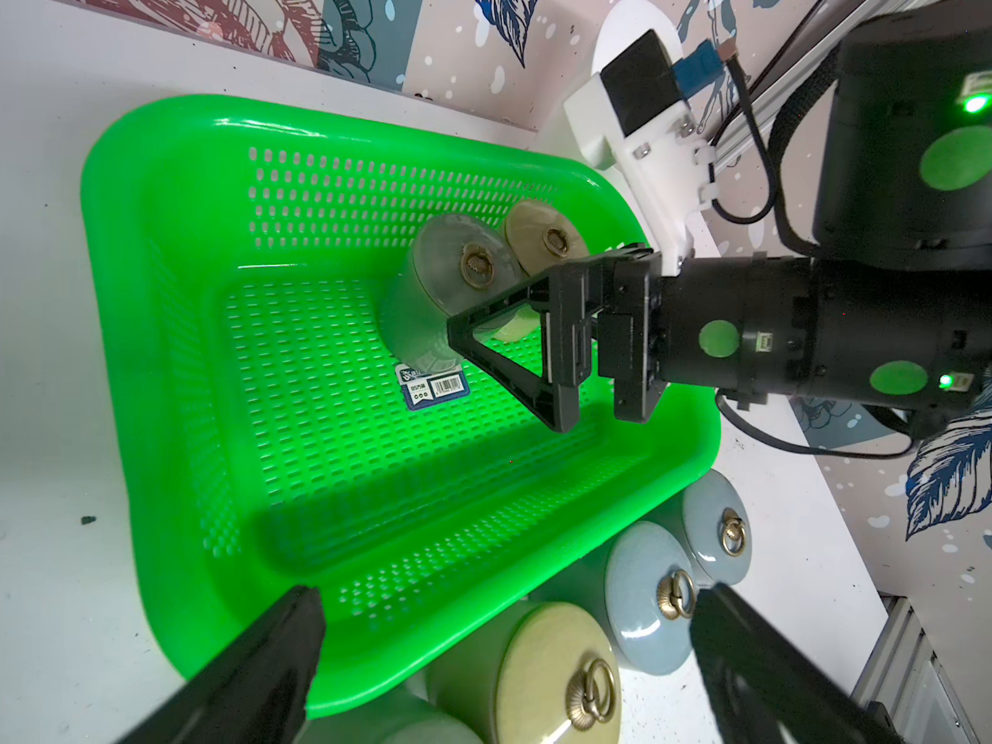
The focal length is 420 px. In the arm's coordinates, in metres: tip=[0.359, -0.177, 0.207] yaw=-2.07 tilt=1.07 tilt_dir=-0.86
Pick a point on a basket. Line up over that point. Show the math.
Basket: pixel (255, 210)
Going straight down, the gripper lands at: (355, 603)
Error right in the image ≈ -0.091 m
Error up in the image ≈ 0.192 m
Image right, in the arm's axes = (cos(yaw), sin(yaw)) = (cos(-2.07), sin(-2.07)) = (-0.479, -0.878)
Image up, in the arm's axes = (-sin(yaw), cos(yaw)) = (0.878, -0.479)
Move = error right × image right + error up × image up = -0.091 × (-0.479, -0.878) + 0.192 × (0.878, -0.479) = (0.212, -0.012) m
Target = tip + move = (0.359, -0.177) + (0.212, -0.012) = (0.571, -0.189) m
Length of the move = √(0.212² + (-0.012)²) = 0.212 m
Already lined up (within 0.02 m)? 0.212 ≥ 0.02, so no
